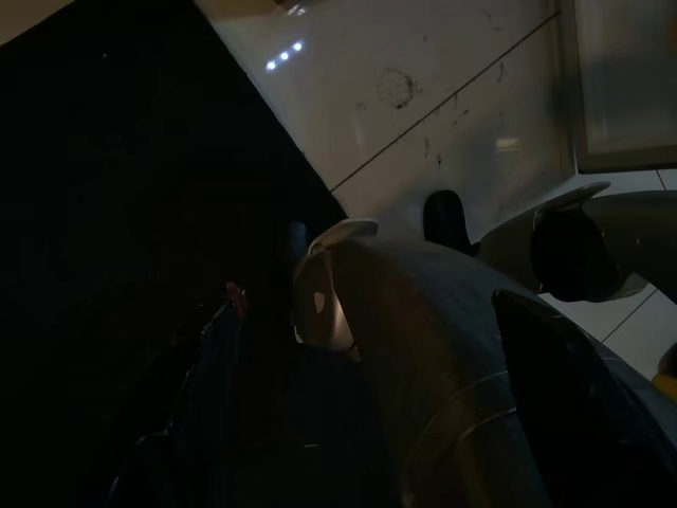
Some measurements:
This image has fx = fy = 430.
### Find the distance between the spot at (452, 107) and the camera. (Unit: centimeters)
65.8 centimetres

### Find the distance between the spot at (487, 202) and the camera. (Unit: centimeters)
68.9 centimetres

### Find the distance between the spot at (198, 50) and the camera. (Unit: centimeters)
55.9 centimetres

### Find the distance between the spot at (471, 48) and the camera. (Unit: centimeters)
65.5 centimetres

### Find the distance between the spot at (614, 321) and the camera. (Unit: centimeters)
83.3 centimetres

### Find the distance between the spot at (573, 337) and the camera. (Unit: centimeters)
8.1 centimetres

### Estimate the real-world distance between the spot at (487, 202) and the spot at (471, 48). (Unit: centimeters)
23.6 centimetres

### How far into the scene is the spot at (182, 340), counting from the camera, in centimeters?
8.5 centimetres

